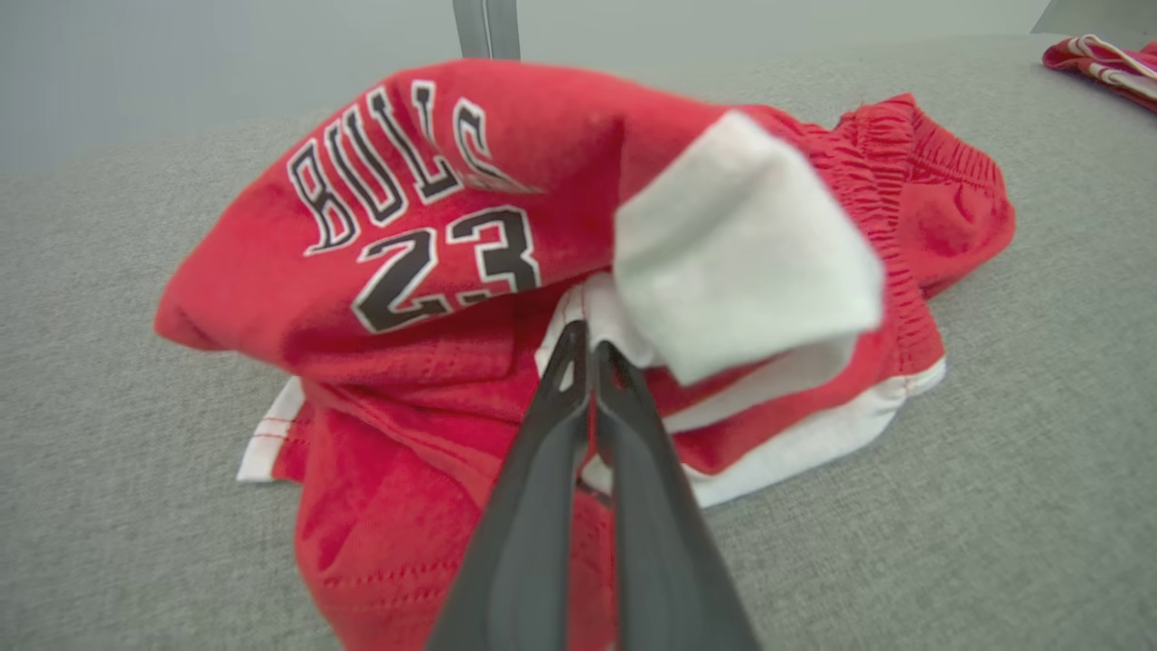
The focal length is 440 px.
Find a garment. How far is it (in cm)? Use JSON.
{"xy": [516, 197], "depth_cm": 8.4}
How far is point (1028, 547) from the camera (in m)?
0.110
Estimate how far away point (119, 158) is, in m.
0.235
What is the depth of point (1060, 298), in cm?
16.0
